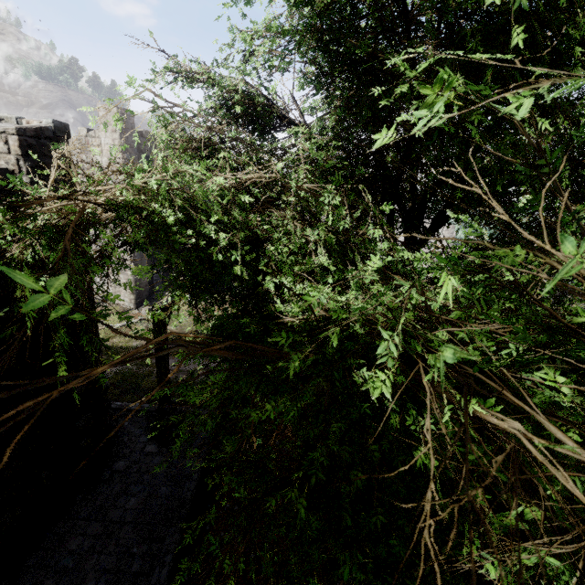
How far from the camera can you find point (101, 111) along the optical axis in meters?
16.4

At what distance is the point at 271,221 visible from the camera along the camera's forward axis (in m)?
3.59

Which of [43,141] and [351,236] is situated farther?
[43,141]

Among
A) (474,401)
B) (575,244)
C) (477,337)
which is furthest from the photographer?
(477,337)

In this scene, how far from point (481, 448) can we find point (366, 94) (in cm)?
342

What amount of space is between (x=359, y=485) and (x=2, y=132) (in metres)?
7.71

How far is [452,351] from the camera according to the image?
685 millimetres

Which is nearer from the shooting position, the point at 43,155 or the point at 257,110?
the point at 257,110

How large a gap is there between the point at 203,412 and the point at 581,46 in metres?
12.3

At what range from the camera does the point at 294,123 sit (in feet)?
18.7

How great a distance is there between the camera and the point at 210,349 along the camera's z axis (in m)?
1.12

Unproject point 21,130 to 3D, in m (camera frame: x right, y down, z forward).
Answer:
(-4.91, -2.94, 5.30)

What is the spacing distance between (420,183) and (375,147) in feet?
18.7

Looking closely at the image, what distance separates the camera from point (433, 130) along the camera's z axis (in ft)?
11.1

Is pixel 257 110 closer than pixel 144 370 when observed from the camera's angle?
Yes

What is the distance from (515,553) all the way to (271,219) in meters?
3.24

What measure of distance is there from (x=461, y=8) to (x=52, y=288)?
10.7 feet

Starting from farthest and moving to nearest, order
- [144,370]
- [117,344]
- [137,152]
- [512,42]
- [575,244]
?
[137,152] → [117,344] → [144,370] → [512,42] → [575,244]

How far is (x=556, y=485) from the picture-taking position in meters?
1.07

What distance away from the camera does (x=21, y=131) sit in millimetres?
5305

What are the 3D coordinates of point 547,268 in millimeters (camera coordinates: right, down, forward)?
(2467, -234, 2824)

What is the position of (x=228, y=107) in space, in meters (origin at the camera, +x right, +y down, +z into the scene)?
(-1.20, -3.44, 5.43)

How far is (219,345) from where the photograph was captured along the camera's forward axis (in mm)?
1165
